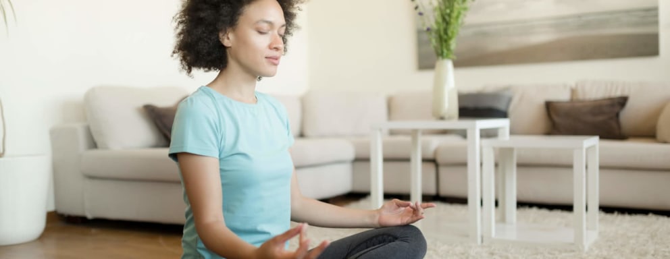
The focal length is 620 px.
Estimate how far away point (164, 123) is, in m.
3.457
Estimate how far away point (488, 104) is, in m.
4.156
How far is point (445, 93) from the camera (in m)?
2.971
